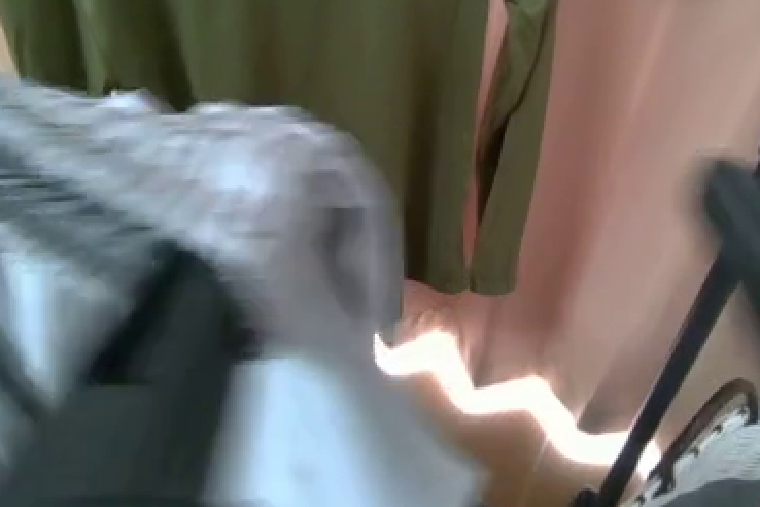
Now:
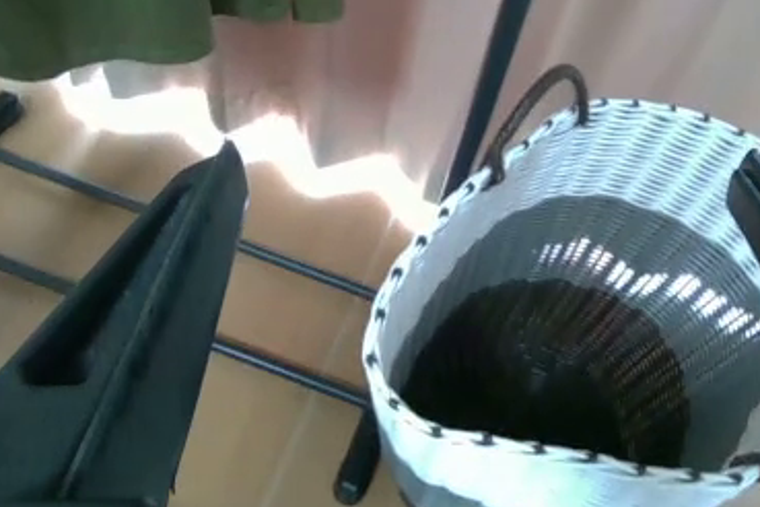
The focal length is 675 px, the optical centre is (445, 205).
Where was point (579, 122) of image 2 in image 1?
[749, 421]
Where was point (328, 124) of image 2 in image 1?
[488, 349]
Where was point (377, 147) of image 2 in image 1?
[534, 370]
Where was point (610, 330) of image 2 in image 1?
out of view
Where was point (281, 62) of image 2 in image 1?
[451, 293]
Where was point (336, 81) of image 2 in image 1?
[501, 313]
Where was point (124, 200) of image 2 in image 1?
hidden
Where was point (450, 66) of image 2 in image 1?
[611, 313]
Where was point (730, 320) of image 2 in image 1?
out of view
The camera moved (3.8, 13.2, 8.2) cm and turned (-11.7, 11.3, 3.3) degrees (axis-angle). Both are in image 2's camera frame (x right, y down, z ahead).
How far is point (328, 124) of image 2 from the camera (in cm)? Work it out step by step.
Match in image 1: (488, 349)
Lens distortion: small
Corrected for the turn = (488, 349) rotated by (11.7, -11.3, -3.3) degrees = (359, 210)
Parallax in y = 210 − 124 = 86 px
Pixels from centre = 210 − 205 = 5 px
Depth = (focal length × move down − pixels from centre × move ahead) / parallax = (675 × 13.2 − 5 × 8.2) / 86 = (8910 − 41) / 86 = 8869 / 86 = 103.1 cm
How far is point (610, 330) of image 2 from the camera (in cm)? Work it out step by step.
Match in image 1: out of view, so can't triangulate
Estimated depth ≈ 89.9 cm
